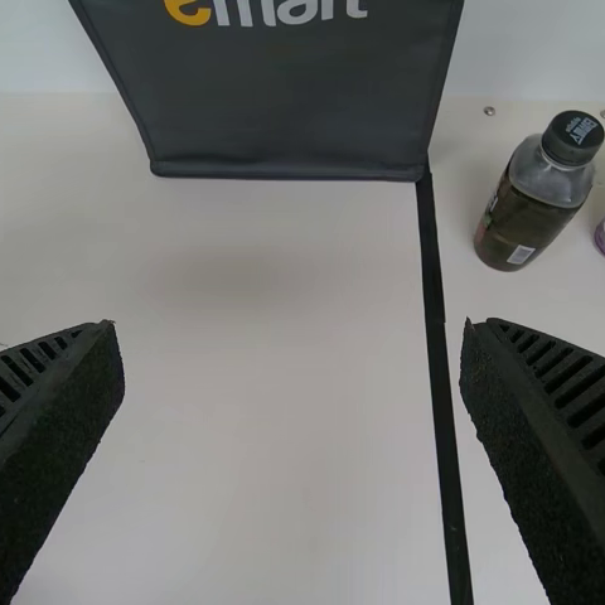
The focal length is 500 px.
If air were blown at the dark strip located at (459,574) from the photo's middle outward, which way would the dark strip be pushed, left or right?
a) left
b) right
b) right
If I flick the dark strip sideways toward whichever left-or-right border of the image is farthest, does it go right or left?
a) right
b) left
b) left
